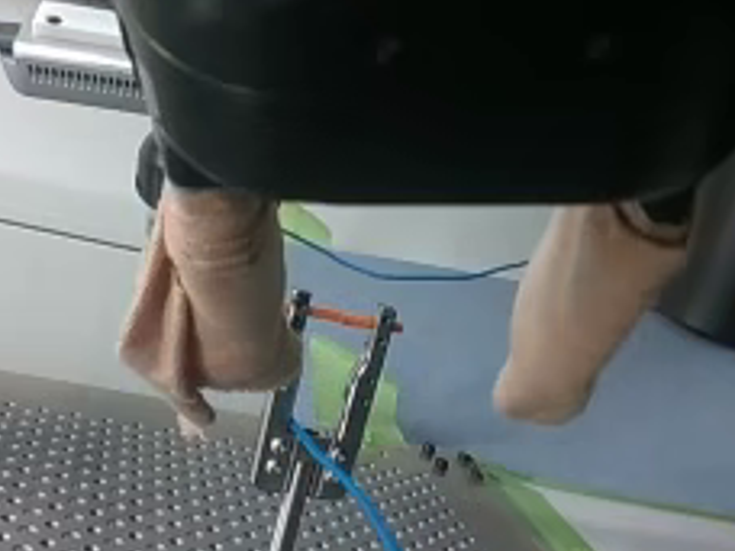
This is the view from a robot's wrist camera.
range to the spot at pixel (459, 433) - 0.836m
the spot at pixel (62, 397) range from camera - 0.655m
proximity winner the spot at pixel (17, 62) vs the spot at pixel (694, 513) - the spot at pixel (17, 62)
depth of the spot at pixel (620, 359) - 1.096m
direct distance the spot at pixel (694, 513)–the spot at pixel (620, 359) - 0.319m
